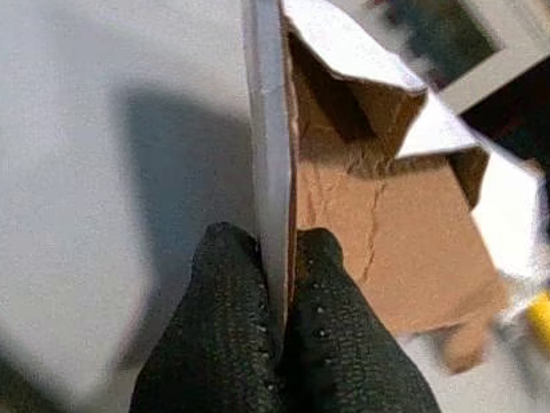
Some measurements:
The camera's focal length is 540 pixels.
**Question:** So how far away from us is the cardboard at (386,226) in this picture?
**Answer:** Around 16.2 cm

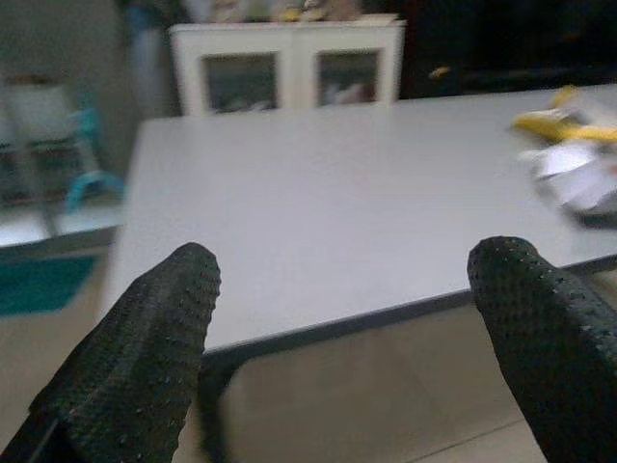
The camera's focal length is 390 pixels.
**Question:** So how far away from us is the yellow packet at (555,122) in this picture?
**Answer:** Around 60.1 cm

